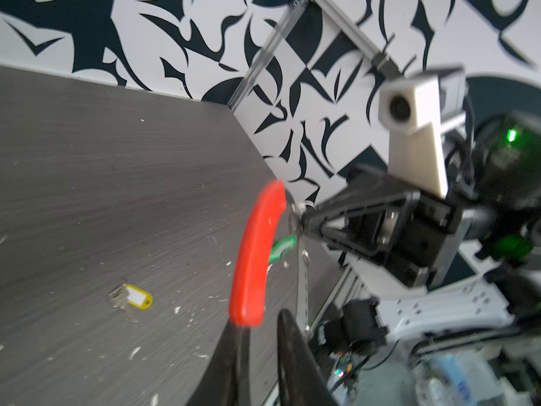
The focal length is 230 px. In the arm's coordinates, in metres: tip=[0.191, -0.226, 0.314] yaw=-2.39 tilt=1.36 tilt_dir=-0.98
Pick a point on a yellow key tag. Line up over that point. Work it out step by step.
Yellow key tag: at (139, 298)
Where the gripper would land: (257, 325)
Offset right in the picture ≈ -0.001 m
Offset up in the picture ≈ 0.123 m
Picture right, in the arm's axes = (cos(yaw), sin(yaw)) = (cos(-2.39), sin(-2.39)) = (-0.731, -0.683)
Picture up, in the arm's axes = (-sin(yaw), cos(yaw)) = (0.683, -0.731)
Move = offset right * picture right + offset up * picture up = -0.001 * (-0.731, -0.683) + 0.123 * (0.683, -0.731) = (0.085, -0.089) m
Goal = tip + move = (0.191, -0.226) + (0.085, -0.089) = (0.276, -0.315) m
Length of the move = sqrt(0.085^2 + (-0.089)^2) = 0.123 m
Lined up before moving (within 0.02 m)? 0.123 >= 0.02, so no
